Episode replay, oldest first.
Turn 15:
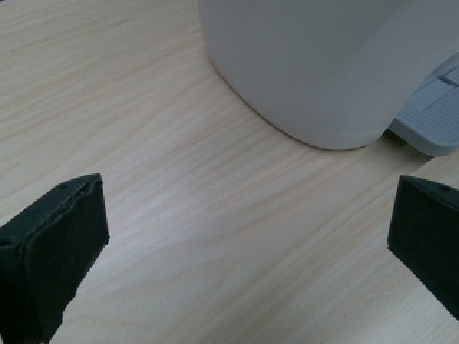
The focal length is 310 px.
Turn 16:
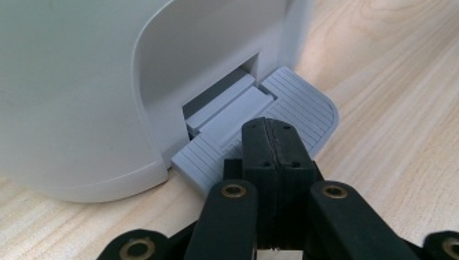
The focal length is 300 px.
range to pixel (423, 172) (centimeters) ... 12.0
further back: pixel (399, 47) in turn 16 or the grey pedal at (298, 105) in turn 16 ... pixel (399, 47) in turn 16
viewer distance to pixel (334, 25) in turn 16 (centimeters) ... 18.3
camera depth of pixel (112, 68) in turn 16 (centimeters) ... 6.8
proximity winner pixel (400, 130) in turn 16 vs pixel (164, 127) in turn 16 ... pixel (164, 127) in turn 16
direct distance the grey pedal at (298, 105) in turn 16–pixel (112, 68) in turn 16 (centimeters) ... 8.2
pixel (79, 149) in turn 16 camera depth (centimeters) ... 8.4
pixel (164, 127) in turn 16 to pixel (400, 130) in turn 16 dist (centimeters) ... 10.6
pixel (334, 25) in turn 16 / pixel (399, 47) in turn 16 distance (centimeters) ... 4.0
